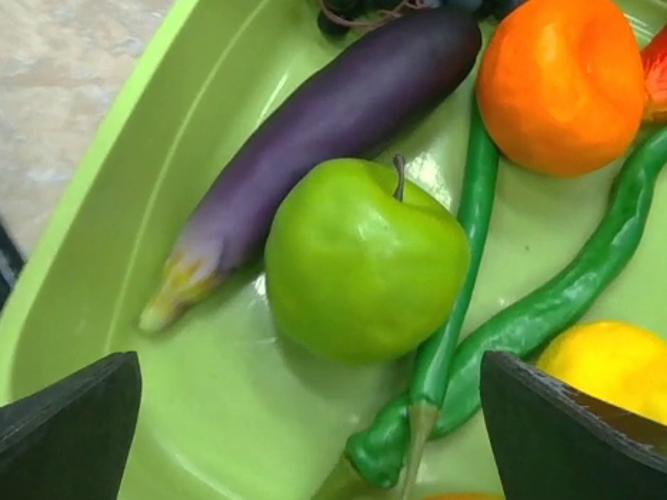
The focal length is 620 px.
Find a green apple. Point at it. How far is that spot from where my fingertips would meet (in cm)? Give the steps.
Where the fingertips would meet: at (308, 364), depth ≈ 14.6 cm
Green apple: at (367, 259), depth ≈ 21.3 cm
Ahead = object depth - fingertip depth = 21.3 - 14.6 = 6.7 cm
Right of the fingertips ≈ 1.9 cm
Down from the fingertips ≈ -1.9 cm
Straight-line distance = √(ahead² + right² + down²) = √(6.7² + 1.9² + (-1.9)²) = 7.2 cm
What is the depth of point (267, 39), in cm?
30.8
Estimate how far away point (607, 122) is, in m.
0.257
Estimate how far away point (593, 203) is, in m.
0.302
